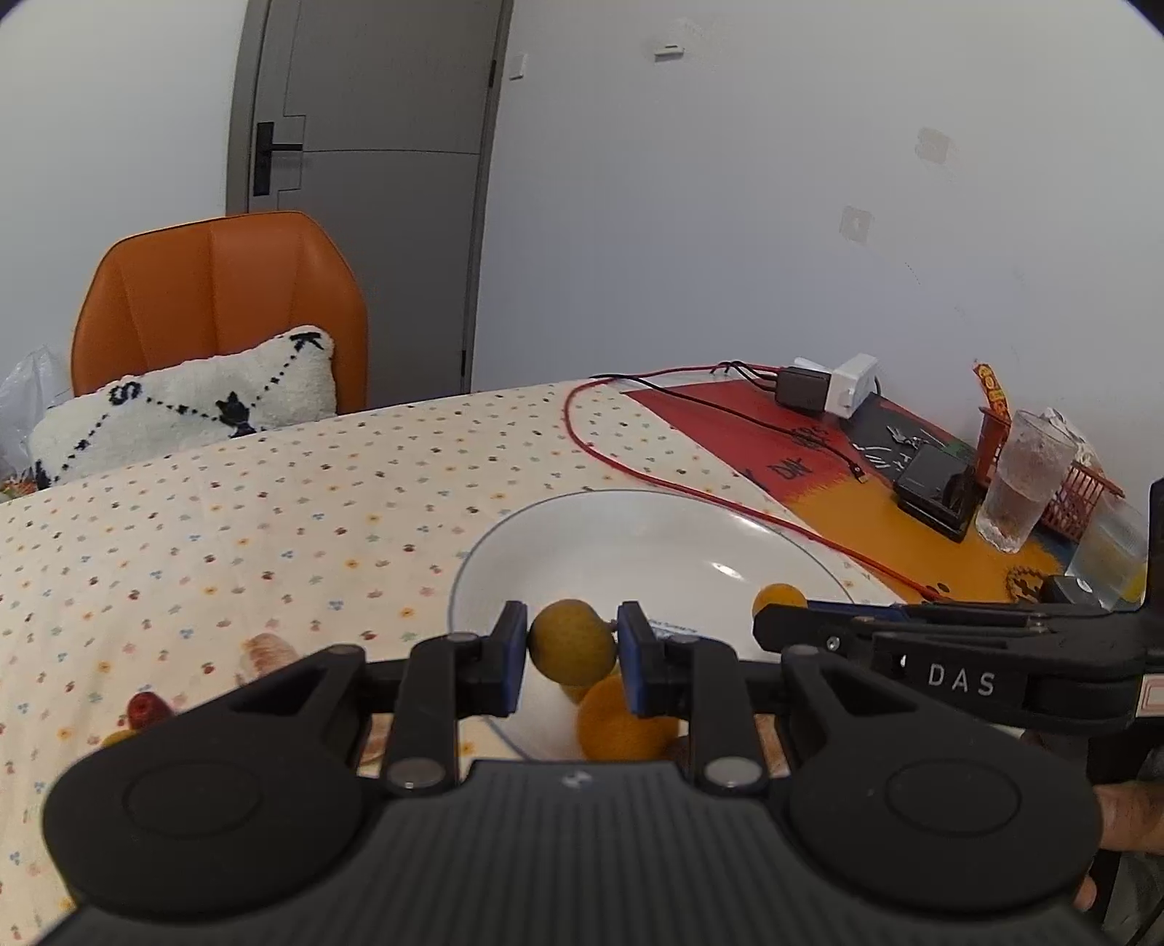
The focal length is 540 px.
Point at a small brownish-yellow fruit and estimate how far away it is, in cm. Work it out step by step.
Location: (572, 645)
Opposite edges: (542, 673), (600, 618)
Span in the image = √((600 − 542)² + (673 − 618)²) = 80 px
True span ≈ 2.1 cm
Depth = focal length × true span ÷ span in the image = 540 × 2.1 ÷ 80 = 14.2 cm
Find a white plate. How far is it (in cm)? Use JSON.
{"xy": [692, 559], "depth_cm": 31.8}
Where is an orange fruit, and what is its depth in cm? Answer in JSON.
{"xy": [612, 733], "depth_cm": 18.9}
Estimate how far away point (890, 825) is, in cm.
4.4
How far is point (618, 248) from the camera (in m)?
1.239
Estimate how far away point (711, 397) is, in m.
0.604
